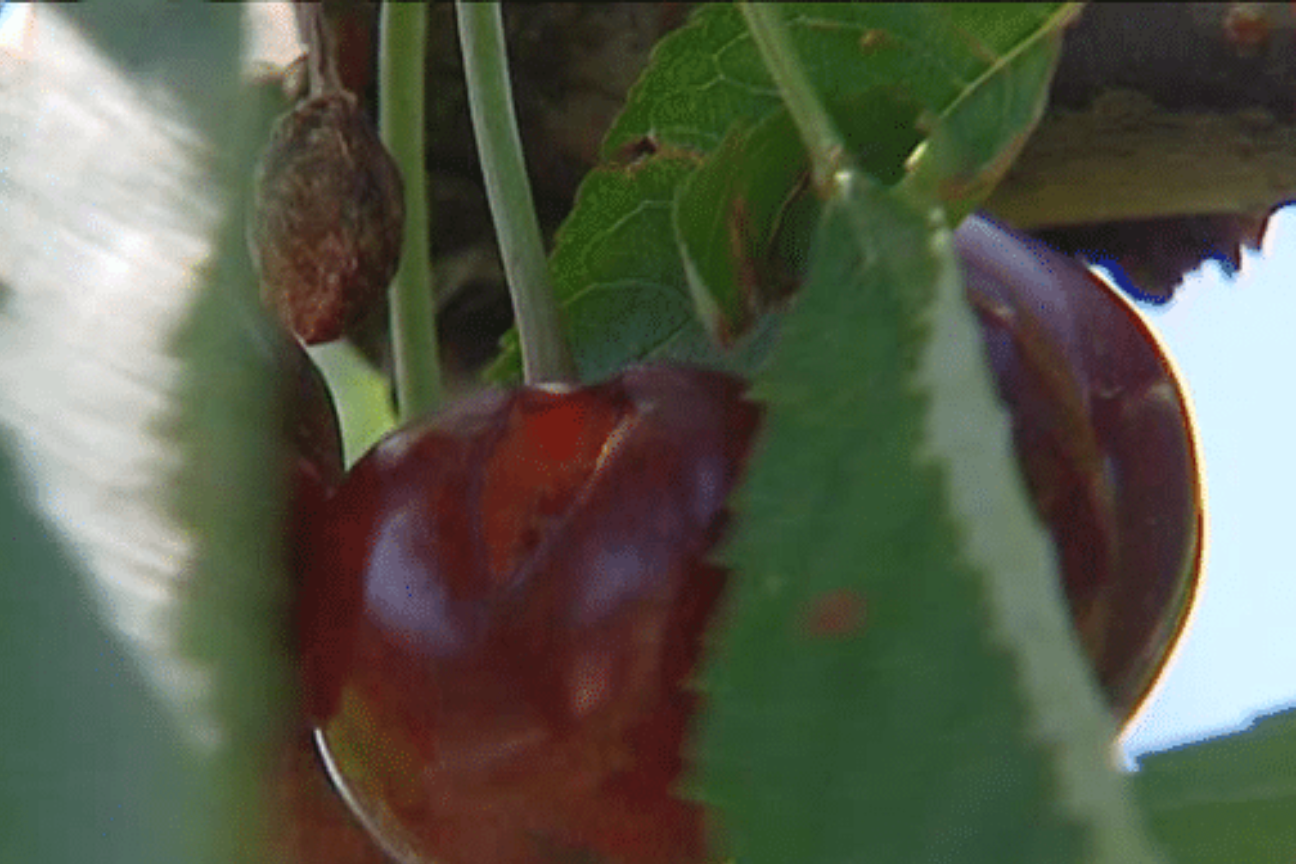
Looking through the camera, the shriveled brown fruit @ <325, 217> is about 18 cm away.
